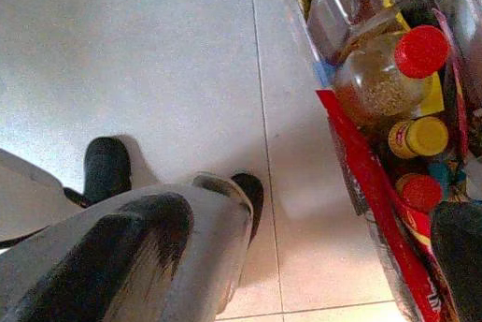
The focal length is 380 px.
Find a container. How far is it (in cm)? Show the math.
Position in the image: (422, 136)
Edge pixels: (416, 120), (420, 155)
Size in pixels = sqrt((420 - 416)**2 + (155 - 120)**2) = 35 px
True size ~ 3.0 cm
Depth = focal length * true size / size in pixels = 380 * 3.0 / 35 = 32.6 cm
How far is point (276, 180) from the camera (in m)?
0.649
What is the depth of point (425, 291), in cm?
36.8
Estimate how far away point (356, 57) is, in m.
0.335
